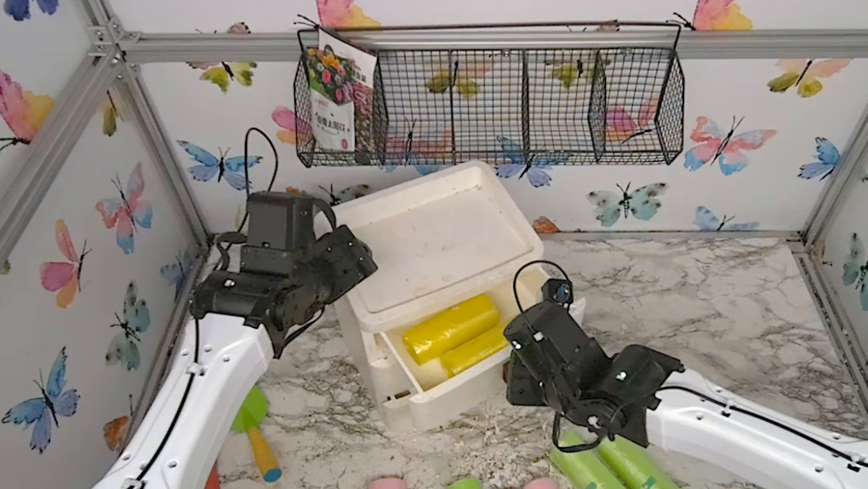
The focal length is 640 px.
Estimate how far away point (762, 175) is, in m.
1.16
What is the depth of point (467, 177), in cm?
94.2
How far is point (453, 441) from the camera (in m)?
0.96
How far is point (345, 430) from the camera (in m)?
0.98
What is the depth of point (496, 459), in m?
0.95
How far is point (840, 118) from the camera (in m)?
1.07
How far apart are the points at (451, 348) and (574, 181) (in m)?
0.50
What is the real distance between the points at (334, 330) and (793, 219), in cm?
89.0
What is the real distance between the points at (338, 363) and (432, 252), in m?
0.29
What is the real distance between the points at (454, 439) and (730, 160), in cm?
68.9
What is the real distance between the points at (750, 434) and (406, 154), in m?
0.80
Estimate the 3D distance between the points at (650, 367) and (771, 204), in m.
0.80
